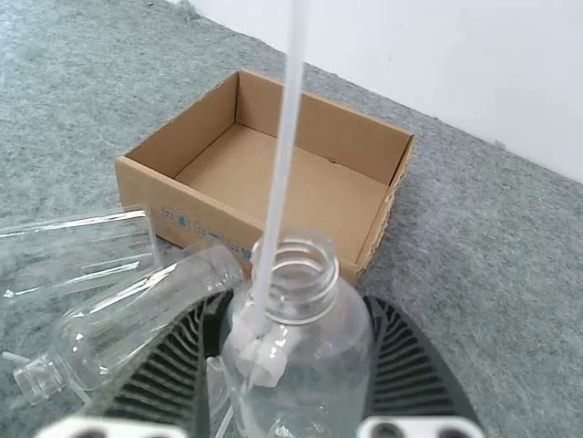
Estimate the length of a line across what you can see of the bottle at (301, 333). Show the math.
Physical size ≈ 3.9 cm
Endpoints: (223, 333), (372, 333)
Size in pixels = 372 − 223 = 149 px
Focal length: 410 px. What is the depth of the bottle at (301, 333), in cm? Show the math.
Distance = focal length × physical size ÷ size in pixels = 410 × 3.9 ÷ 149 = 10.7 cm
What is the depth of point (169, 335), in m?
0.10
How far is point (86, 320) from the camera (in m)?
0.20
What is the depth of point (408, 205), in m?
0.35
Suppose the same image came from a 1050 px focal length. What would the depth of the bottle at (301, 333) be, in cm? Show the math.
Distance = focal length × physical size ÷ size in pixels = 1050 × 3.9 ÷ 149 = 27.5 cm
